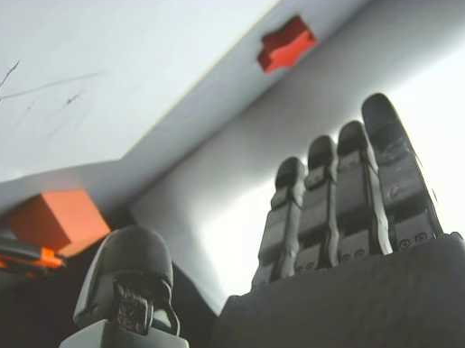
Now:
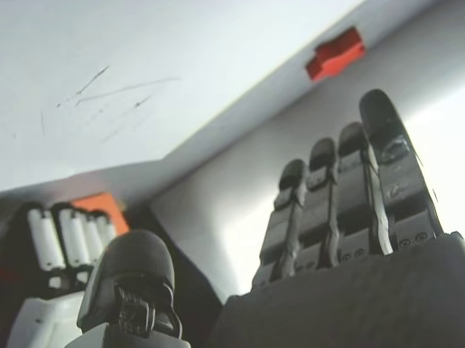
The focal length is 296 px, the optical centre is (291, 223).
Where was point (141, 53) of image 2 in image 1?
[51, 47]
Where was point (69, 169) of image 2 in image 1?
[18, 171]
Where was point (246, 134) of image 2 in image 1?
[216, 132]
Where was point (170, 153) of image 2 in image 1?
[131, 153]
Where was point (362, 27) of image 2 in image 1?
[308, 16]
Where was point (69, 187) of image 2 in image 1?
[27, 187]
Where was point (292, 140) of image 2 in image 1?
[261, 135]
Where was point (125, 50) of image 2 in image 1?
[31, 45]
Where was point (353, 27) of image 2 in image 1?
[297, 16]
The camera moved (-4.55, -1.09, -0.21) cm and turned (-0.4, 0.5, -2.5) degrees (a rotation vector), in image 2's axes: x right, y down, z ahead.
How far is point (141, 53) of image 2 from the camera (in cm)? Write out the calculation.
Match in image 1: (51, 47)
Lens distortion: small
Corrected for the turn = (51, 47) rotated by (0.4, -0.5, 2.5) degrees = (54, 32)
Parallax in x = 54 - 141 = -87 px
Pixels from centre = 54 - 291 = -237 px
Depth = (focal length × move right - pixels from centre × move ahead) / parallax = (296 × (-4.55) - (-237) × (-0.21)) / (-87) = (-1346.8 - 49.77) / (-87) = -1396.57 / (-87) = 16.1 cm
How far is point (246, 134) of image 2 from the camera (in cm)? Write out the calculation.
Match in image 1: (216, 132)
Lens distortion: small
Corrected for the turn = (216, 132) rotated by (0.4, -0.5, 2.5) degrees = (217, 126)
Parallax in x = 217 - 246 = -29 px
Pixels from centre = 217 - 291 = -74 px
Depth = (focal length × move right - pixels from centre × move ahead) / parallax = (296 × (-4.55) - (-74) × (-0.21)) / (-29) = (-1346.8 - 15.54) / (-29) = -1362.34 / (-29) = 47.0 cm
